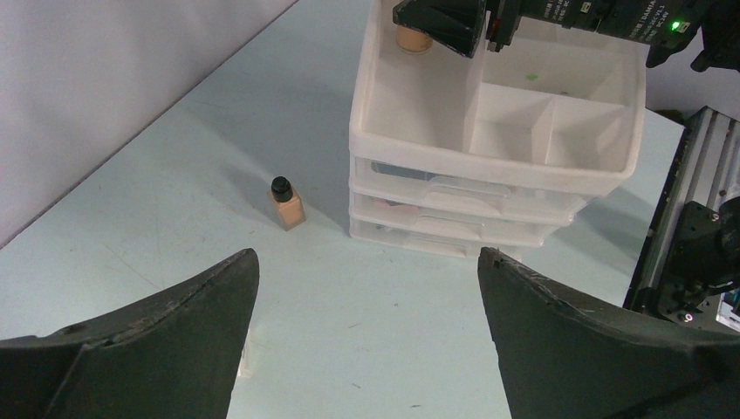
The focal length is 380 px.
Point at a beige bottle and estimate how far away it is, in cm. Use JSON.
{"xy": [284, 195], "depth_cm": 43.8}
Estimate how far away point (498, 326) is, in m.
0.125
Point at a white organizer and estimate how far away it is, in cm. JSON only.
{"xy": [494, 135], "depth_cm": 33.6}
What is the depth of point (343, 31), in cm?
67.7
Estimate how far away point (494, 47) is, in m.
0.291
